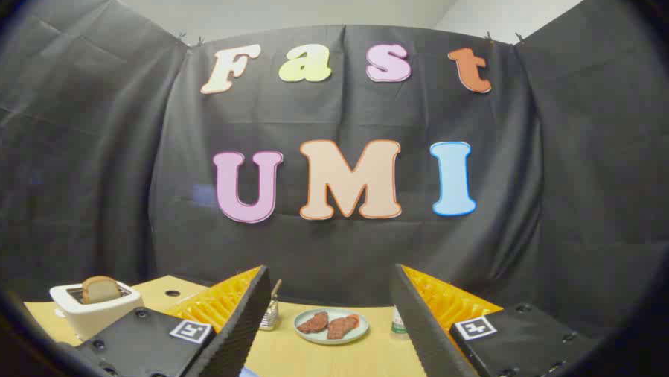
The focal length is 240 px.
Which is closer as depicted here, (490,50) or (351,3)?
(490,50)

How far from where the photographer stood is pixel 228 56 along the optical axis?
3.229 feet

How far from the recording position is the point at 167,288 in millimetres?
662

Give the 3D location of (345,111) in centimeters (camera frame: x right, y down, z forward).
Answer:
(4.3, -33.8, 89.2)

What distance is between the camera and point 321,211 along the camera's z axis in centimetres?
86.6

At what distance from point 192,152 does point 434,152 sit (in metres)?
1.011

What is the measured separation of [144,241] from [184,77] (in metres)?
0.987

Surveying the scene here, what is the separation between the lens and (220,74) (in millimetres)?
977

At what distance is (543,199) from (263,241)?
1140mm

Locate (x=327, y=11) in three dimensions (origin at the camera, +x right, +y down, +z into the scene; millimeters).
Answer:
(-57, -1610, 1452)

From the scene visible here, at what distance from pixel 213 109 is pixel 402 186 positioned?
2.938ft

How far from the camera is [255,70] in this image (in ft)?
3.137

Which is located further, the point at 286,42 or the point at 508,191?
the point at 286,42

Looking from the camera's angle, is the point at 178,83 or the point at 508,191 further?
the point at 178,83

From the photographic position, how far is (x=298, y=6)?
135.7 cm

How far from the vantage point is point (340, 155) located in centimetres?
87.2

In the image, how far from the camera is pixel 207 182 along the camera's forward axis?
3.034 feet
